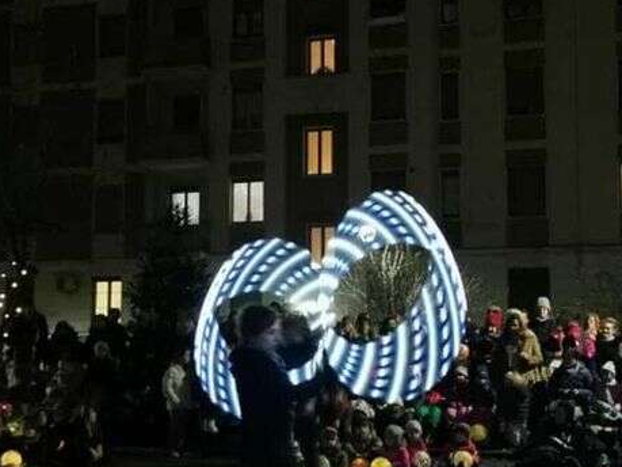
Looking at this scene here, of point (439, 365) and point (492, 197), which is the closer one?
point (439, 365)

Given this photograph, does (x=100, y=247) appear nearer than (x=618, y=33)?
No

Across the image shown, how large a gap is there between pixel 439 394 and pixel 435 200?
1956 cm

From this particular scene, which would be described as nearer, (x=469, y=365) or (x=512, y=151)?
(x=469, y=365)

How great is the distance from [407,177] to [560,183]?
489 cm

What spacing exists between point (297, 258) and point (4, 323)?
21.3 ft

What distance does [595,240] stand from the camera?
3721 cm

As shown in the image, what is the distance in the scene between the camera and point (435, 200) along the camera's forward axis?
1542 inches

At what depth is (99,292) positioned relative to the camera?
4417 centimetres

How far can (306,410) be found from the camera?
10.6 meters

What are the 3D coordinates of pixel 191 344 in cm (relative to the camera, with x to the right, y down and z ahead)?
(-200, 185, 2077)

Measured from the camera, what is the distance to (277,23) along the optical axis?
4179 cm

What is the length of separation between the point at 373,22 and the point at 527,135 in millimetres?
6397

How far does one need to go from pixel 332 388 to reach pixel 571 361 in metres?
3.58

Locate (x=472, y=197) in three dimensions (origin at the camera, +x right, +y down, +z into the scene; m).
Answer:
(5.05, -1.13, 38.74)

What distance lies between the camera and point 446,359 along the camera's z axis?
58.4 feet

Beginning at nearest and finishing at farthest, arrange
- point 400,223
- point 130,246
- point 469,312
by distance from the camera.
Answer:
point 400,223, point 469,312, point 130,246

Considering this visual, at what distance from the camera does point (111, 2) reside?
45.0 m

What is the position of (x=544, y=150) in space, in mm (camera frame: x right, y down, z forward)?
(7158, -2559, 37930)

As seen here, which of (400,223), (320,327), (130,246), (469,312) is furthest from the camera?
(130,246)

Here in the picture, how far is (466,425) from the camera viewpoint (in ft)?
58.3

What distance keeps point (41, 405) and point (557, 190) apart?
868 inches

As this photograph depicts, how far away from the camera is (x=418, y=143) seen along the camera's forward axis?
39.4 m
